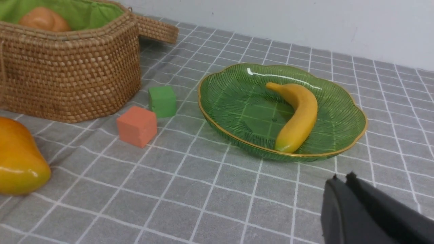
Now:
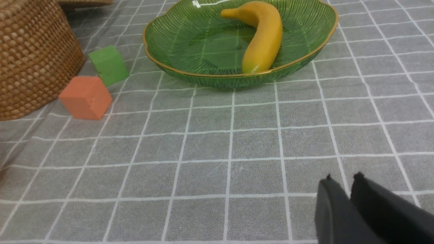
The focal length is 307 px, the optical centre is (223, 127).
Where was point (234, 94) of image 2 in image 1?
[261, 162]
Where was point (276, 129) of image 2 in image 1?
[291, 207]
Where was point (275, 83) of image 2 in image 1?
[299, 163]
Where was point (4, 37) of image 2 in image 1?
[91, 58]
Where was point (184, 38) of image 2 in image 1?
[229, 96]
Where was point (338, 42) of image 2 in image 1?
[361, 143]
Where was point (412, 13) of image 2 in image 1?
[428, 137]
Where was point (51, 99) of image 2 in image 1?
[103, 115]
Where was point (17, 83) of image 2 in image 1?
[83, 95]
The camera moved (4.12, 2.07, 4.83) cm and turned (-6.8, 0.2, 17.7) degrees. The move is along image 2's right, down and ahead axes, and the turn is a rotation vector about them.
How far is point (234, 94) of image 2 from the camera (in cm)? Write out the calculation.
In image 1: (261, 162)
Lens distortion: small
Corrected for the turn = (261, 162) rotated by (6.8, -0.2, -17.7) degrees = (263, 113)
Disparity in x = 263 - 234 = 29 px
Pixels from centre = 263 - 223 = 40 px
Depth = (focal length · move right - pixels from centre · move ahead) / disparity = (307 · 4.12 - 40 · 4.83) / 29 = (1264.84 - 193.2) / 29 = 1071.64 / 29 = 37.0 cm
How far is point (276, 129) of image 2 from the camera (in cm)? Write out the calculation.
In image 1: (291, 207)
Lens distortion: small
Corrected for the turn = (291, 207) rotated by (6.8, -0.2, -17.7) degrees = (304, 146)
Disparity in x = 304 - 276 = 28 px
Pixels from centre = 304 - 223 = 81 px
Depth = (focal length · move right - pixels from centre · move ahead) / disparity = (307 · 4.12 - 81 · 4.83) / 28 = (1264.84 - 391.23) / 28 = 873.61 / 28 = 31.2 cm
